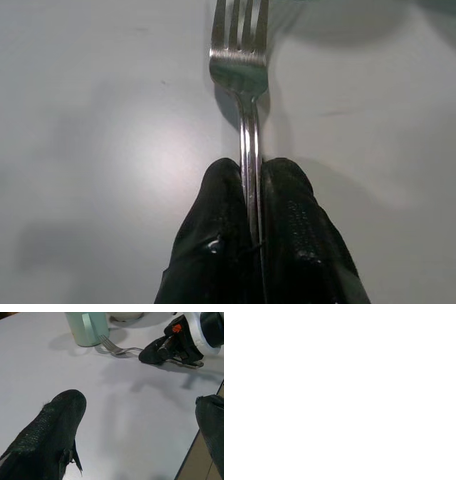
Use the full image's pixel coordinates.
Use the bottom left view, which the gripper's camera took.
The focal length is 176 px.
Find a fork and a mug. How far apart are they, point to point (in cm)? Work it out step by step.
Fork: pixel (115, 349), depth ≈ 33.6 cm
Mug: pixel (86, 320), depth ≈ 31.1 cm
Difference across the image ≈ 7.0 cm
Depth difference = 33.6 - 31.1 = 2.5 cm
Straight-line distance = sqrt(difference across the image^2 + depth difference^2) = sqrt(7.0^2 + 2.5^2) = 7.4 cm
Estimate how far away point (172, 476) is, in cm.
16.7
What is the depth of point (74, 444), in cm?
9.5
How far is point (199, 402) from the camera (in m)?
0.097
